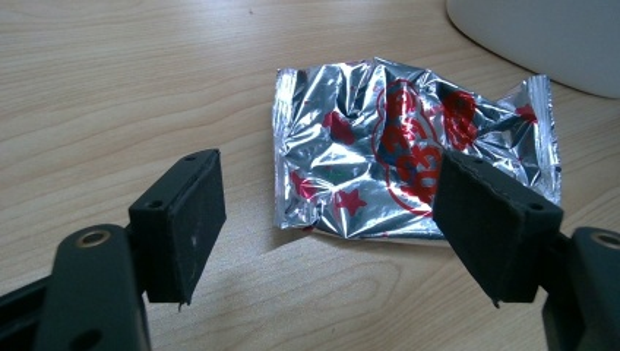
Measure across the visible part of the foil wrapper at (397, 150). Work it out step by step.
Real span ~ 14.7 cm
Opposite edges: (275, 150), (557, 150)
Span in pixels = 557 - 275 = 282 px
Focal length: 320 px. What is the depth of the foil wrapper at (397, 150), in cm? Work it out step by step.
Distance = focal length * real span / span in pixels = 320 * 14.7 / 282 = 16.7 cm
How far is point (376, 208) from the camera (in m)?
0.152
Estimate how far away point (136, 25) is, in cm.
21.5
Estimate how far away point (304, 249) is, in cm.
14.8
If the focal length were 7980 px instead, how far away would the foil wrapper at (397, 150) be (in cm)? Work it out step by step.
Distance = focal length * real span / span in pixels = 7980 * 14.7 / 282 = 416.0 cm
